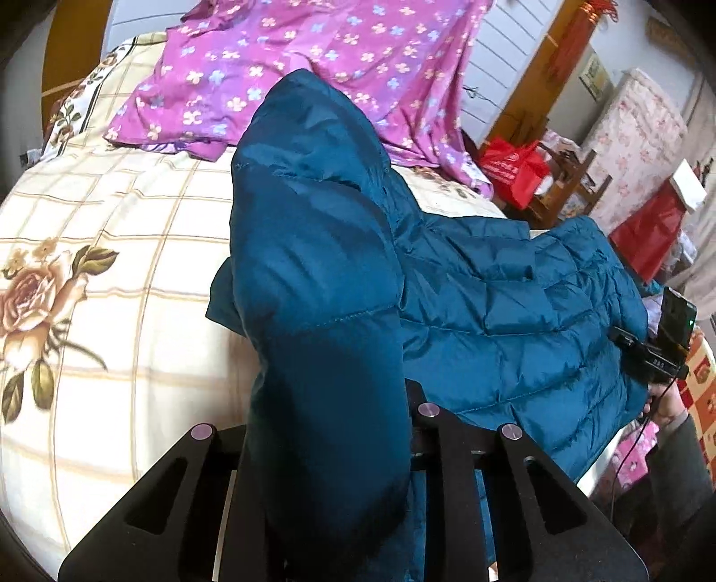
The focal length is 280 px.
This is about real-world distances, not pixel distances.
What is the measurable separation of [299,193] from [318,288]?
3.5 centimetres

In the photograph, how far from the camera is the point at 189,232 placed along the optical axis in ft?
1.033

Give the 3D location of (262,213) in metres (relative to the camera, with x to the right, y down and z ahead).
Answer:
(-0.027, -0.023, 0.074)

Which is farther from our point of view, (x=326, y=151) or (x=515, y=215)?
(x=515, y=215)

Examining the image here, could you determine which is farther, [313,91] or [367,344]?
[313,91]

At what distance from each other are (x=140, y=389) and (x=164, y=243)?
0.192 m

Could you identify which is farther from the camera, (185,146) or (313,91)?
(185,146)

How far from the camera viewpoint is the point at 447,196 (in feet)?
2.333

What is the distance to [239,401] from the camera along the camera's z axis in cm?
21.7

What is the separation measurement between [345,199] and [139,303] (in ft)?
0.888

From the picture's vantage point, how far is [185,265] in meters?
0.283

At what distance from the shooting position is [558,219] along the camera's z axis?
1049 millimetres

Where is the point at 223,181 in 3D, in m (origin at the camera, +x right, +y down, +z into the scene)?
(-0.226, -0.194, 0.408)

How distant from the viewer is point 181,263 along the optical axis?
28.2cm

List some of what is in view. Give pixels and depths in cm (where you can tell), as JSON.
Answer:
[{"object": "purple flowered cloth", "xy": [313, 67]}, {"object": "wooden chair", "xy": [568, 179], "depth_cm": 91.4}, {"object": "teal puffer jacket", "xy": [515, 314], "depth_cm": 18.6}]

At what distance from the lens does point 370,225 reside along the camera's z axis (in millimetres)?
88

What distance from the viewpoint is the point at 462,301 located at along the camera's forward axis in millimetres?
180

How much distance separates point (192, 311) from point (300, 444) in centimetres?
25.6
